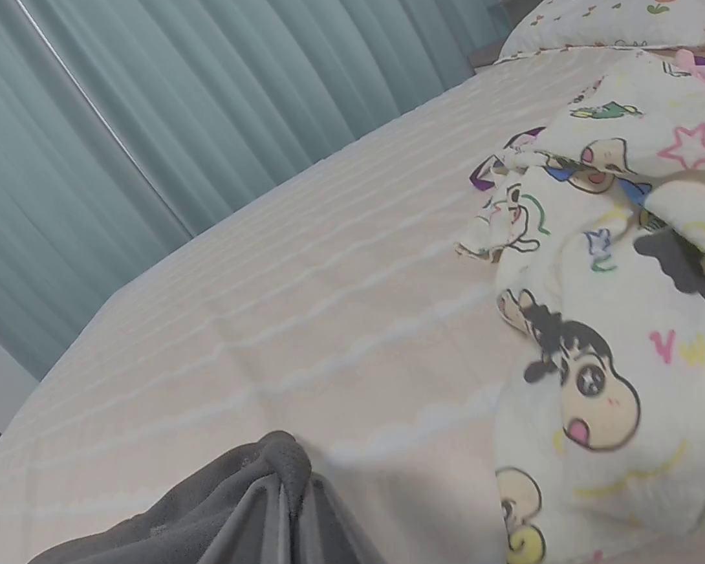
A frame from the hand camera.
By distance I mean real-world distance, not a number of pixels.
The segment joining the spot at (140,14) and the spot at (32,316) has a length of 163.0 centimeters.
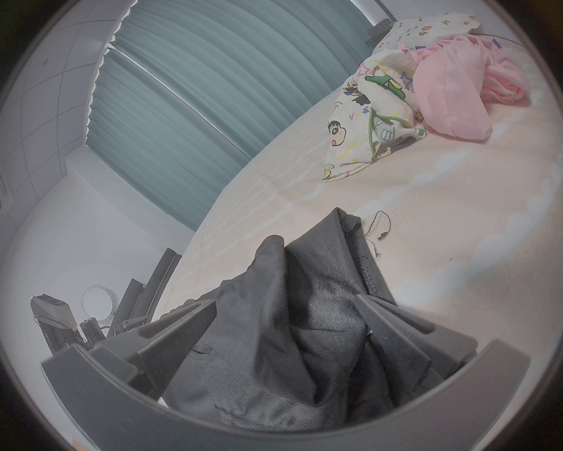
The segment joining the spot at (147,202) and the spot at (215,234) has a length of 218.4 centimeters.
